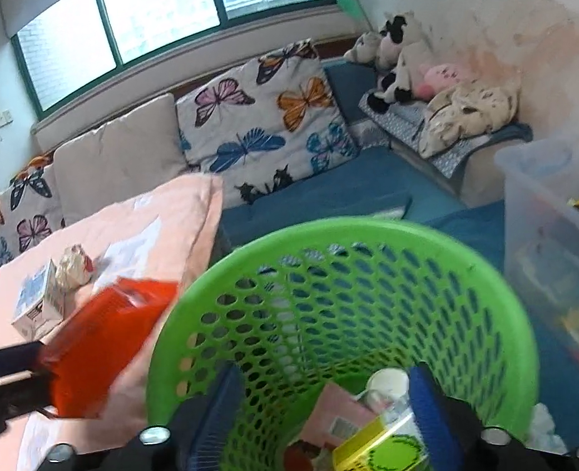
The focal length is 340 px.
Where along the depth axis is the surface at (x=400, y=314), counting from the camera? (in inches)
The depth is 13.1 inches.
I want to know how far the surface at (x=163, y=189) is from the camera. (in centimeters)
Roughly 57.5 centimeters.
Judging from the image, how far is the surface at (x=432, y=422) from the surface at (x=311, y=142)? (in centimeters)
Somewhere around 116.6 centimeters.
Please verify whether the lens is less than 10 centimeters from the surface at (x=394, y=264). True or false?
False.
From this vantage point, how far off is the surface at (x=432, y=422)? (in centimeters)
7.6 centimeters or so.
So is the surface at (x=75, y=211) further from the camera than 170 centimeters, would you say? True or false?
False.
